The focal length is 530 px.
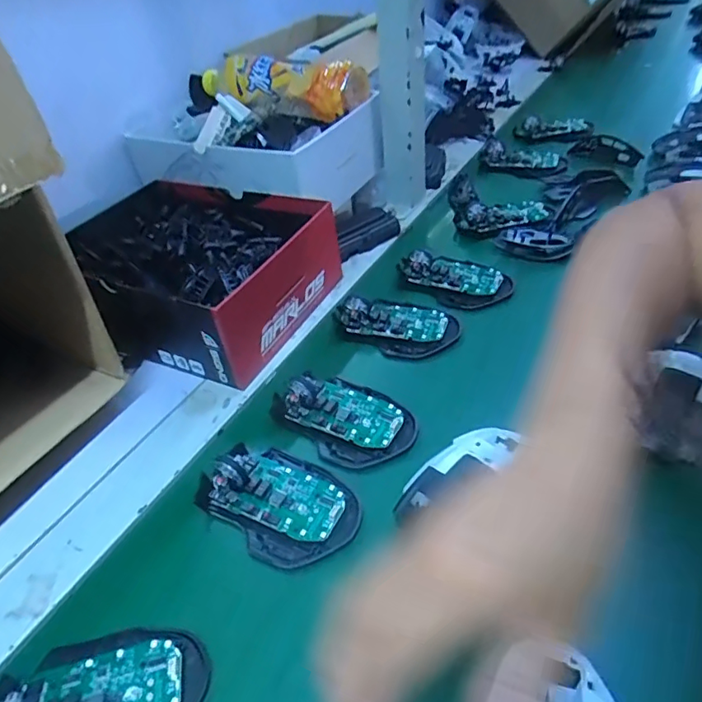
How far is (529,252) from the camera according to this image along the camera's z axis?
55.5 cm

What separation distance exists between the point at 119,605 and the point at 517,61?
1122mm

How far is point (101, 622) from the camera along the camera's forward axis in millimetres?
326

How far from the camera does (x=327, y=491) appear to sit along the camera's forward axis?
14.53 inches

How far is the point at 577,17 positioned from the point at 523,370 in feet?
3.090

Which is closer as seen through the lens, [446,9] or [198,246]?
[198,246]

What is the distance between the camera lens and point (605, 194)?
0.622m

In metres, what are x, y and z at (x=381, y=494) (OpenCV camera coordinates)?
(0.021, 0.099, 0.367)

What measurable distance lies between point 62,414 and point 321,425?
0.214 m

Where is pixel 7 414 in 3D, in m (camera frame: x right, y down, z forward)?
(-0.278, 0.052, 0.431)

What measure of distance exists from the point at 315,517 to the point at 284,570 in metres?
0.038

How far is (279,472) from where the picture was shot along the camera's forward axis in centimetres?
38.6

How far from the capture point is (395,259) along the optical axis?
58.2cm

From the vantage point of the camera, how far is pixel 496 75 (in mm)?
1032

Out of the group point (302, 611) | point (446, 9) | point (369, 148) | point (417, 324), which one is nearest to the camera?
point (302, 611)

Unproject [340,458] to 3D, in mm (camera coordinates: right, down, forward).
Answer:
(-8, 80, 396)

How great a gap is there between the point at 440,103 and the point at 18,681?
0.899 meters

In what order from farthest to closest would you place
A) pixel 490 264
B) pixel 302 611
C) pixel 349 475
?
pixel 490 264, pixel 349 475, pixel 302 611

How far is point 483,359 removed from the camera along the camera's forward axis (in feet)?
1.526

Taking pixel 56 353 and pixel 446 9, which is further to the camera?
pixel 446 9

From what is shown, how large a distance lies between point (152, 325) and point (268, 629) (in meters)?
0.275

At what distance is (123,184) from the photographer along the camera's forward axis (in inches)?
24.62

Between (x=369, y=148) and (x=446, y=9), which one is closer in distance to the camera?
(x=369, y=148)
